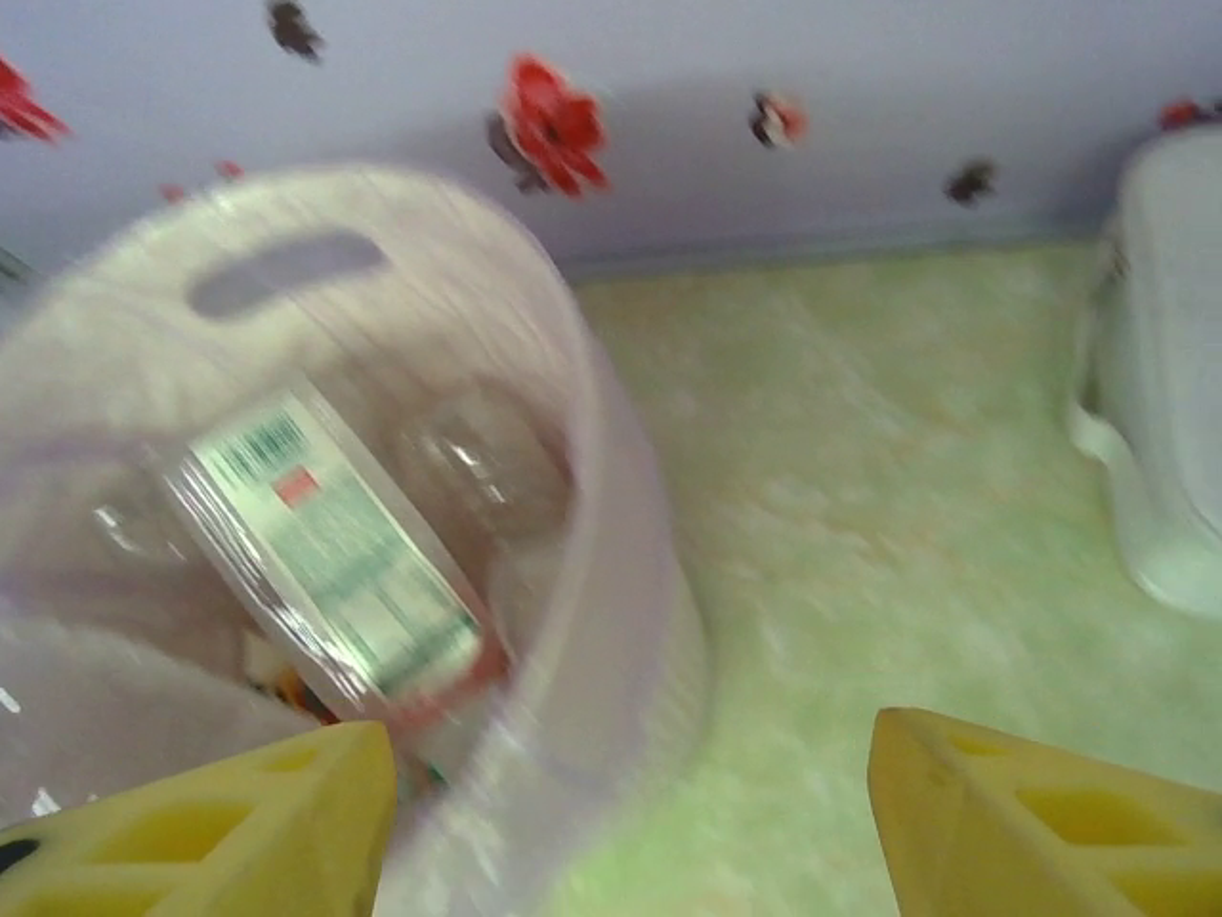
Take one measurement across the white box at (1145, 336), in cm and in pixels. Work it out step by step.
Actual span ≈ 24.2 cm
Endpoints: (1145, 149), (1145, 589)
Span in pixels = 589 − 149 = 440 px
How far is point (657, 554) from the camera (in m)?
0.225
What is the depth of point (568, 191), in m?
0.571
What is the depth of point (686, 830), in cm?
41.4
